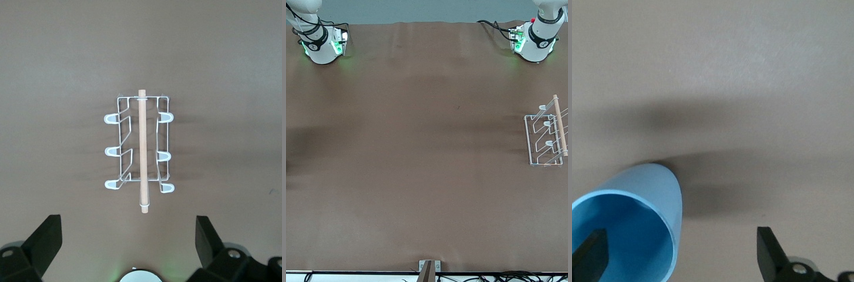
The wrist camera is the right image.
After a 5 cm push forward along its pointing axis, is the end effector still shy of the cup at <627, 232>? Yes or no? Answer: Yes
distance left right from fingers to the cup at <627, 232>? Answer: Left 5.5 cm
